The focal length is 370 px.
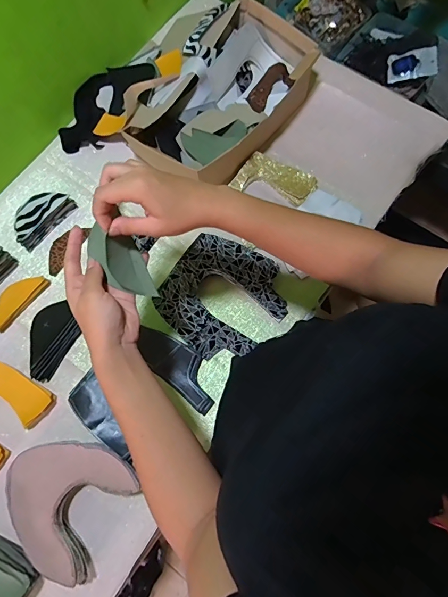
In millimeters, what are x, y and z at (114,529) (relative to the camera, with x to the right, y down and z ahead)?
(-164, 346, 549)

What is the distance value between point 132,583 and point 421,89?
155.2 centimetres

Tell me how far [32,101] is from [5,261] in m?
0.285

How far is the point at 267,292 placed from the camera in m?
0.616

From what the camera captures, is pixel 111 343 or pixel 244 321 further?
pixel 244 321

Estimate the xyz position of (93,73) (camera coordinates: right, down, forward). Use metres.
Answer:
(-0.255, -0.439, 0.717)

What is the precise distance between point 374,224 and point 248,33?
1.348 ft

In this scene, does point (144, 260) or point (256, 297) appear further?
point (256, 297)

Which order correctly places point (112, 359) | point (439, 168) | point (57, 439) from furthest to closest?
point (439, 168) → point (57, 439) → point (112, 359)

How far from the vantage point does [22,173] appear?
2.326ft

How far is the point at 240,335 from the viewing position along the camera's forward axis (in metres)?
0.599

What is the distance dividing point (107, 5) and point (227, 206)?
0.576 meters

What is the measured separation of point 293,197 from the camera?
2.214ft

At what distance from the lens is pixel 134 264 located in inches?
16.17

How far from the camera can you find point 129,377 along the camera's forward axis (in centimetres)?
36.5

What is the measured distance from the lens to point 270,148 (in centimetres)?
70.8

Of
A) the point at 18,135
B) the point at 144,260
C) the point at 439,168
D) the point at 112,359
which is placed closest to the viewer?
the point at 112,359

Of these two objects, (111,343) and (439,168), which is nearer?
(111,343)

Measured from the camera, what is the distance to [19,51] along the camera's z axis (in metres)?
0.581

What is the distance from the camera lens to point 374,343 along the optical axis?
0.383m

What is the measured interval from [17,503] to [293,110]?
0.806m

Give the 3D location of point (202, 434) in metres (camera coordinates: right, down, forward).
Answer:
(-0.034, 0.214, 0.576)

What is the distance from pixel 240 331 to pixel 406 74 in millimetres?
696
